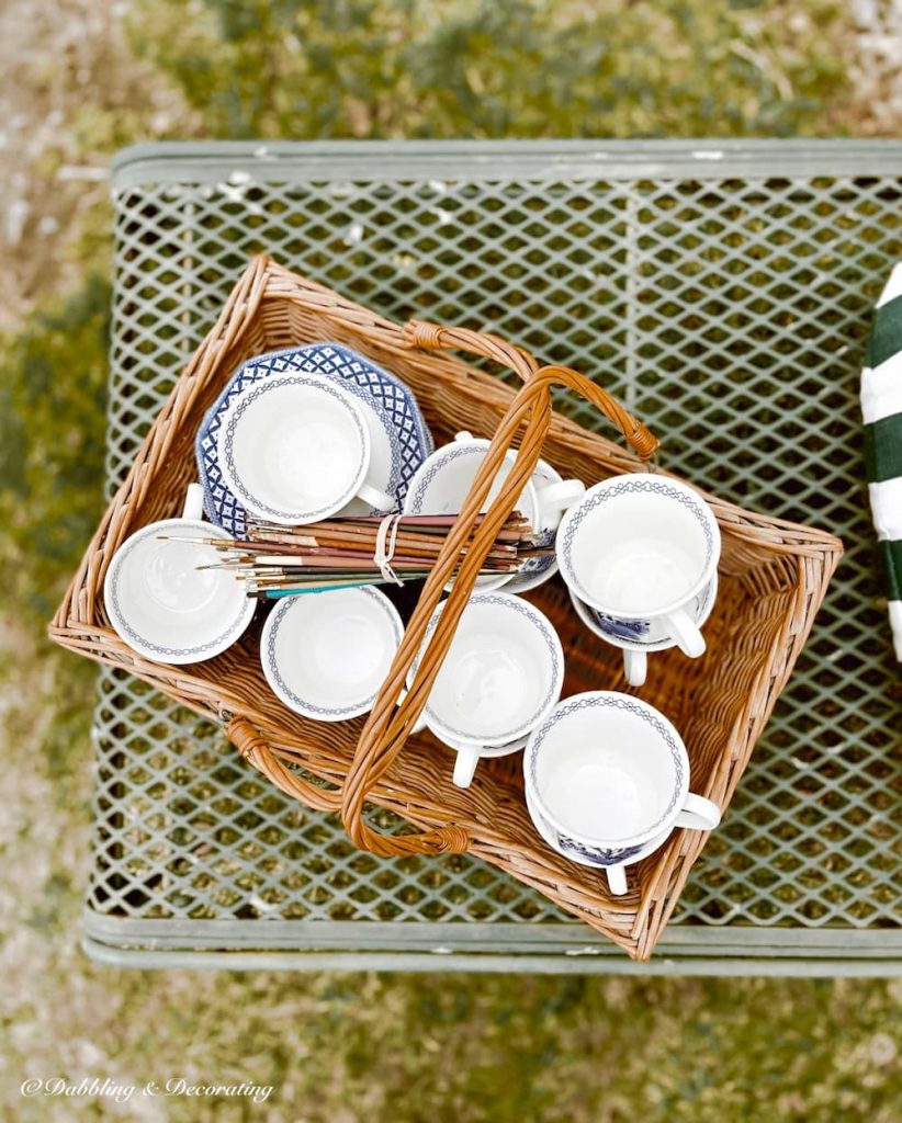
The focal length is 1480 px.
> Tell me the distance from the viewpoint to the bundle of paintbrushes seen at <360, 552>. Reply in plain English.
Estimated at 81.1 cm.
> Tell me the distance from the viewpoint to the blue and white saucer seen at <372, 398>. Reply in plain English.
Estimated at 88.1 cm.
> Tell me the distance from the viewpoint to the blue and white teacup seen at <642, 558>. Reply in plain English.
Estimated at 87.9 cm.
